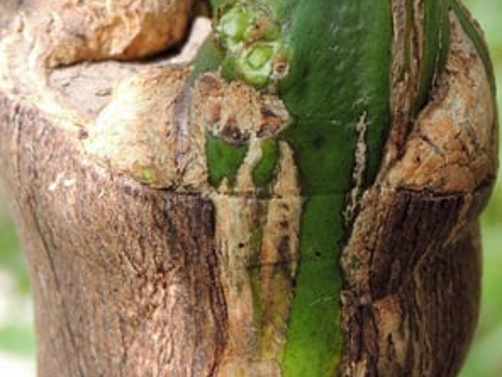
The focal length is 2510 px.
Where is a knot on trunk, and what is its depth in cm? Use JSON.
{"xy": [236, 264], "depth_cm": 35.2}
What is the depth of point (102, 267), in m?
0.364
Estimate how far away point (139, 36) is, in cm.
38.8
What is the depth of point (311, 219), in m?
0.347
